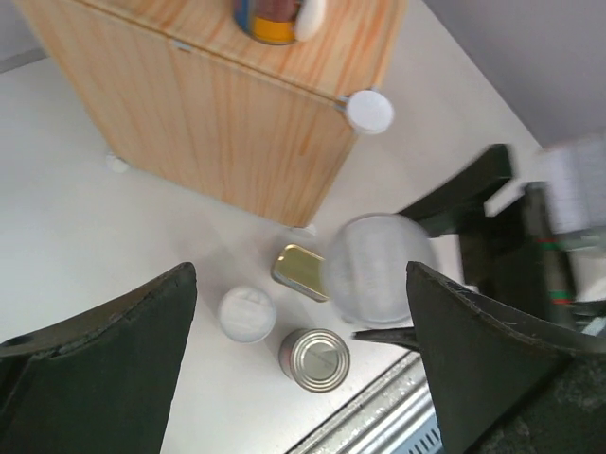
Question: Is the arm lined up on the translucent lid @ (369, 254), give or take 0.04 m?
Answer: nope

Question: The translucent lid @ (369, 254) — depth? (Unit: m) Tell me briefly.
Answer: Roughly 0.208 m from the viewpoint.

Question: How much farther forward along the approach axis is the silver-topped can @ (314, 355) than the fingertips? (Unit: m) Tell me briefly.
Answer: 0.082 m in the pointing direction.

Question: How much farther forward along the approach axis is the white lid @ (247, 309) than the fingertips? (Unit: m) Tell me briefly.
Answer: 0.116 m along the approach axis.

Question: Would you say the white lid @ (247, 309) is left or right of the gripper? Tell me briefly.
Answer: The answer is left.

Question: how far sideways is the silver-topped can @ (314, 355) from the tool tip
(Unit: m) Tell me briefly.
Answer: 0.013 m right, approximately.

